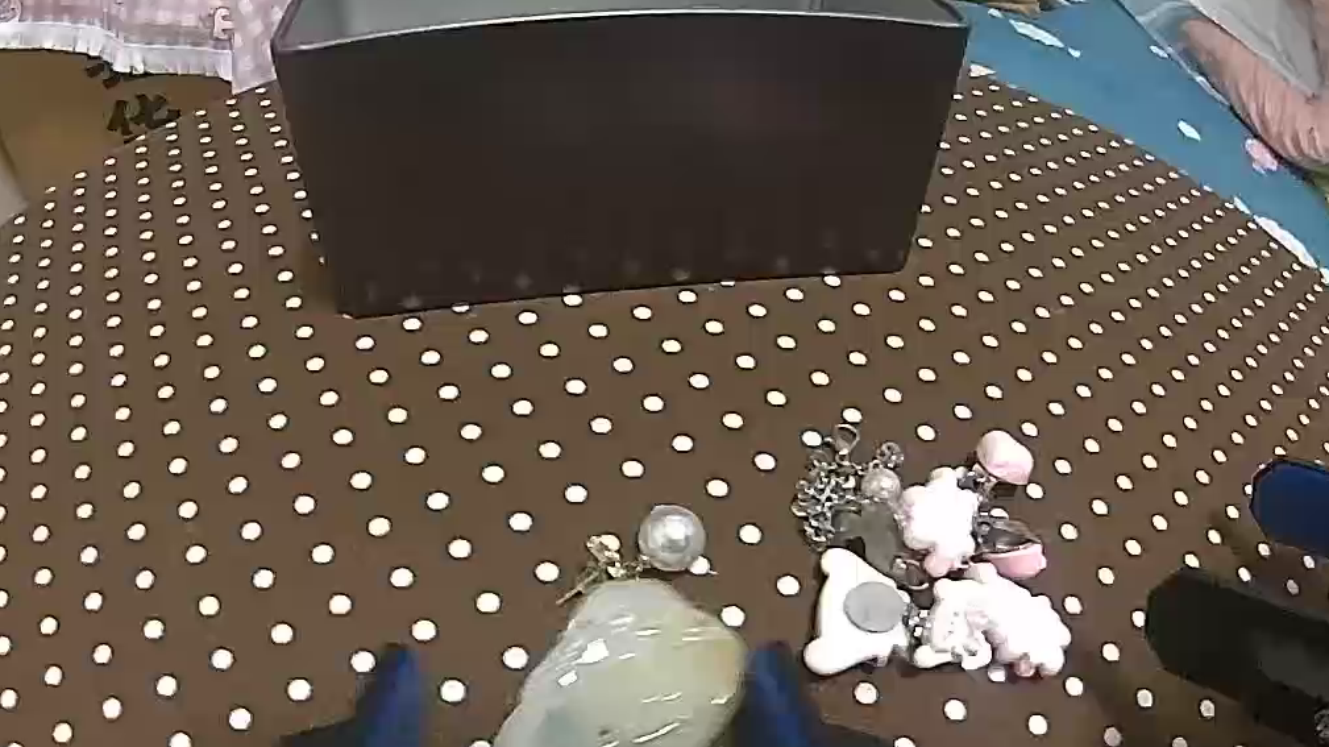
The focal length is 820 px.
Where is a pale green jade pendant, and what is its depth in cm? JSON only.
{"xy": [618, 726], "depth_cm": 11.2}
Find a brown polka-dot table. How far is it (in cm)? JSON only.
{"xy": [62, 499], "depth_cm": 15.2}
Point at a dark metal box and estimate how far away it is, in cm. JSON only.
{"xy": [615, 104], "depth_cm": 14.9}
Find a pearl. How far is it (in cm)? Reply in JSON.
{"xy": [671, 535], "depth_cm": 13.7}
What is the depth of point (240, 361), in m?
0.176
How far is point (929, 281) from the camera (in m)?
0.193
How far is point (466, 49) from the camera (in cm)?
13.6
